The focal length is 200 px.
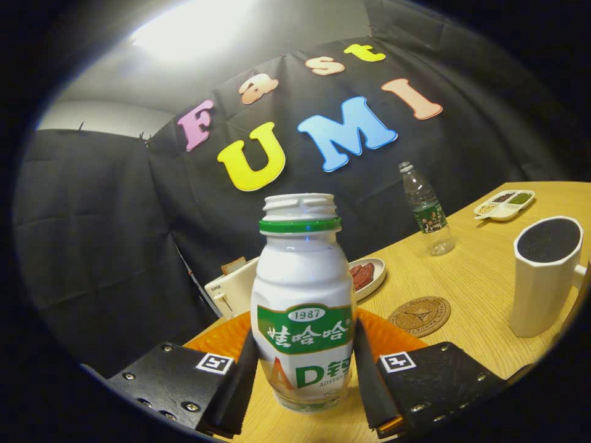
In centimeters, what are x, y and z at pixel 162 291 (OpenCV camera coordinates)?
(-61.7, 35.7, 72.7)

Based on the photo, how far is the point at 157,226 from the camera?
857 mm

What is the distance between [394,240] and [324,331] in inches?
28.39

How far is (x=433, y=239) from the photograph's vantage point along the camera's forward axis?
32.9cm

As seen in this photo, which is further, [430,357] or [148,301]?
[148,301]

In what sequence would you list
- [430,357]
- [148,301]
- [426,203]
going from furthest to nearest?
[148,301] → [426,203] → [430,357]

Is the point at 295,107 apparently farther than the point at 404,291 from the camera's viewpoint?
Yes

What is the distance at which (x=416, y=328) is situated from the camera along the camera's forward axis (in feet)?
0.514

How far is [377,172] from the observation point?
2.345ft

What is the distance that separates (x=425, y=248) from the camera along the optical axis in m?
0.398

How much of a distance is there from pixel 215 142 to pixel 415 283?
3.473 ft

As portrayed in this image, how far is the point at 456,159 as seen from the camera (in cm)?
60.1

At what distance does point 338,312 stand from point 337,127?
85.4 cm

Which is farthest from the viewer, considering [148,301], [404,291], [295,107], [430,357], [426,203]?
[295,107]

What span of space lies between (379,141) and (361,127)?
0.104 meters

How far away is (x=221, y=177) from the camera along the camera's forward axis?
0.887 metres

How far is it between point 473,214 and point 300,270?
0.596m

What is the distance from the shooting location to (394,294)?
269 mm

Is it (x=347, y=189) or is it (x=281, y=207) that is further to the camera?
(x=347, y=189)

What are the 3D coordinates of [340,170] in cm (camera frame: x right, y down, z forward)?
(17.4, -23.0, 75.6)

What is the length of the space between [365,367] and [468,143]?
996mm

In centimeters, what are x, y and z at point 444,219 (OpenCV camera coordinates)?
(28.8, -0.8, 31.7)

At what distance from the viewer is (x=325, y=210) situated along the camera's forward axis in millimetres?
96
